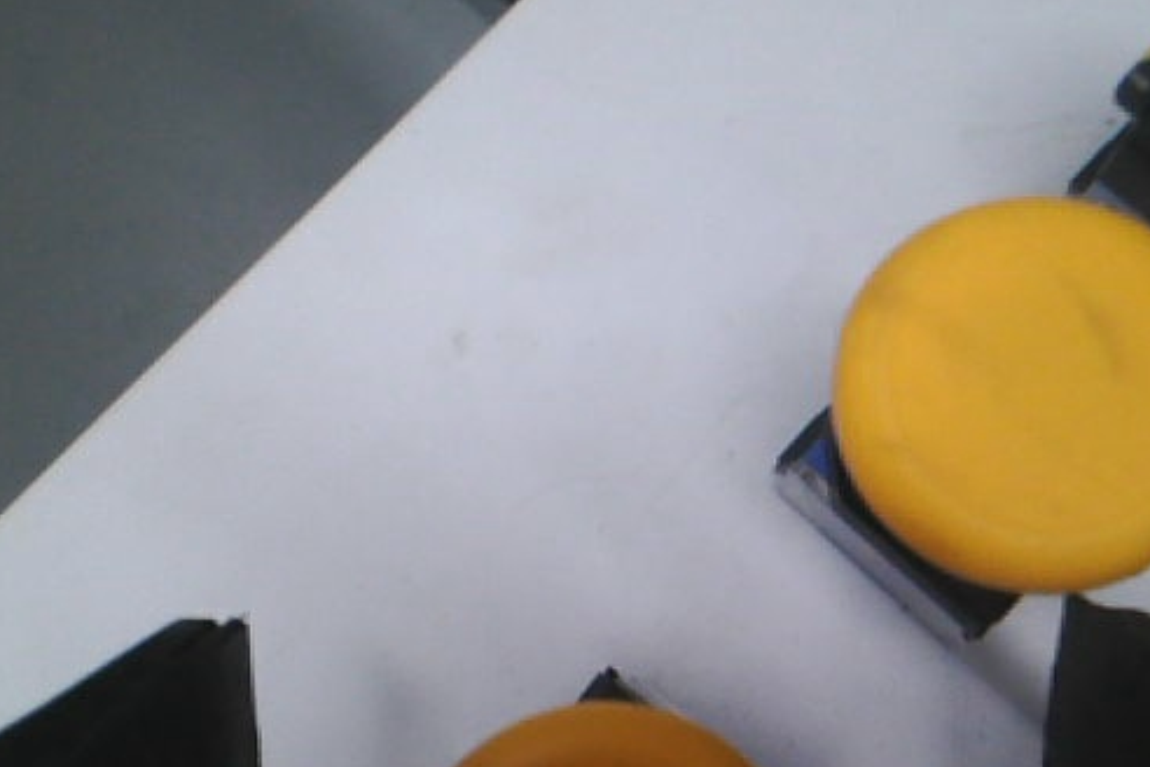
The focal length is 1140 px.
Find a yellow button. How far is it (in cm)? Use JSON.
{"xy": [1041, 389], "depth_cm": 10.8}
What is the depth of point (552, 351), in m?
0.19
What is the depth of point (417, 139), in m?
0.20
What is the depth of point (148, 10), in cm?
106.0
